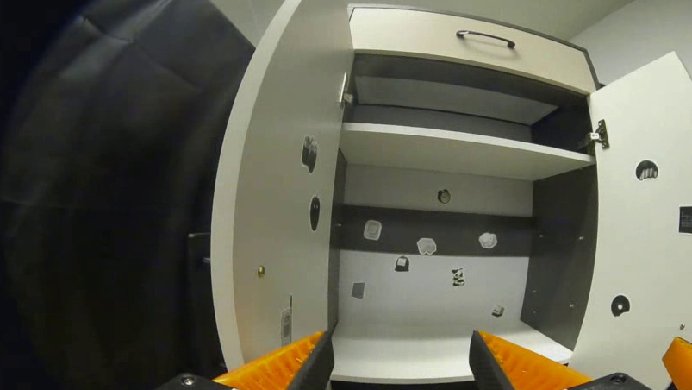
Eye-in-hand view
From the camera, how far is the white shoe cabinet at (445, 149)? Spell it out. forty-seven centimetres
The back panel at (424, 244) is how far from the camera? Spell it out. sixty-three centimetres
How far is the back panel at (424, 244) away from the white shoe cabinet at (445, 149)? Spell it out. twenty-eight centimetres
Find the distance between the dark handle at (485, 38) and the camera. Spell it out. forty centimetres
